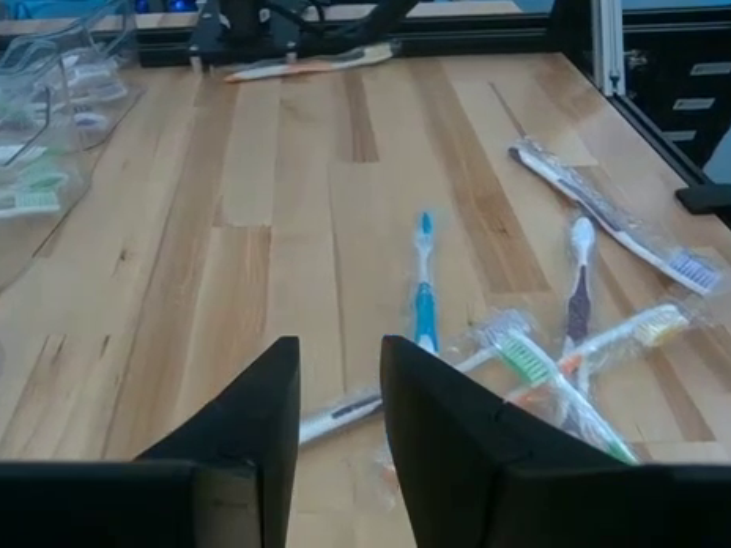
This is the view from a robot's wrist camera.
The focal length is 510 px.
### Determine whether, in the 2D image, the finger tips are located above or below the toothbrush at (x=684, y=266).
below

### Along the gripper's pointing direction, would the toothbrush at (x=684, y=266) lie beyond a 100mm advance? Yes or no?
yes

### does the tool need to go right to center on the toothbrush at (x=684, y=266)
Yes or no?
yes

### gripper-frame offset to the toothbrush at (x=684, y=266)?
right by 224mm, down by 49mm, forward by 196mm

